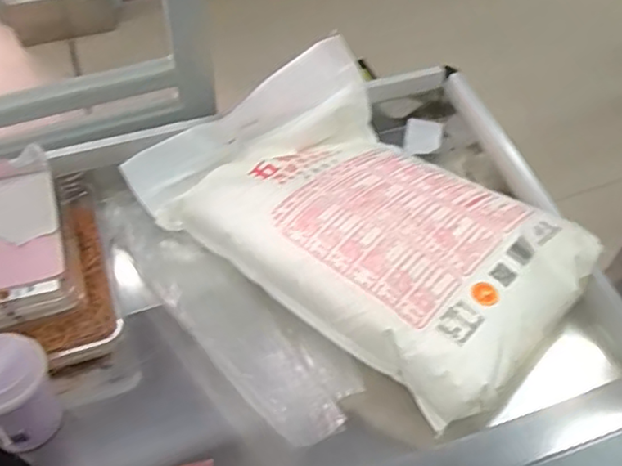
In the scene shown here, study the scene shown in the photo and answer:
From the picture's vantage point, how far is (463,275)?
716 mm

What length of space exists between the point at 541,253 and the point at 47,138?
2.231 feet

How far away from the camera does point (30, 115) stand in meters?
0.835

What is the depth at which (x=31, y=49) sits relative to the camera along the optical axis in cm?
230.4

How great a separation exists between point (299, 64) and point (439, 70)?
247mm

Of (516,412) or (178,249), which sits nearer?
(516,412)

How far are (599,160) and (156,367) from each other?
71.94 inches

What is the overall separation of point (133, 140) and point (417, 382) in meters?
0.504

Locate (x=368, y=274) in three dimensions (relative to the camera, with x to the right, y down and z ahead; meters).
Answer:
(0.066, 0.048, 0.721)

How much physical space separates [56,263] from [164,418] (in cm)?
22.7

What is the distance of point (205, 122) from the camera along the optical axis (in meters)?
0.889

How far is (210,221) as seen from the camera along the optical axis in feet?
2.709

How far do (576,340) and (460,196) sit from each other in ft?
0.768

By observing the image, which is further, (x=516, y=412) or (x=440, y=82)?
(x=440, y=82)

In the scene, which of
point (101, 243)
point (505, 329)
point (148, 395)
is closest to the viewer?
point (505, 329)

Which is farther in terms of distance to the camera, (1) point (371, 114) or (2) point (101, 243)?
(1) point (371, 114)

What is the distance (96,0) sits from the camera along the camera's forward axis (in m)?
2.199

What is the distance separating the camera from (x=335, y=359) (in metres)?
0.768

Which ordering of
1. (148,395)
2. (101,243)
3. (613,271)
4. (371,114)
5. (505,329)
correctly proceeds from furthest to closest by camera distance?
(613,271) > (371,114) > (101,243) > (148,395) > (505,329)

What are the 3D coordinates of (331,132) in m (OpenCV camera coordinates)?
(0.032, -0.156, 0.963)

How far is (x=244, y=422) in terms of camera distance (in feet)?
2.493

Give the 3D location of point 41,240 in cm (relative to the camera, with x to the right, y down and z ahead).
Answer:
(-33.5, 1.0, 77.1)

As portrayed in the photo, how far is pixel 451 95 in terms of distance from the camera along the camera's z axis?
3.352 ft
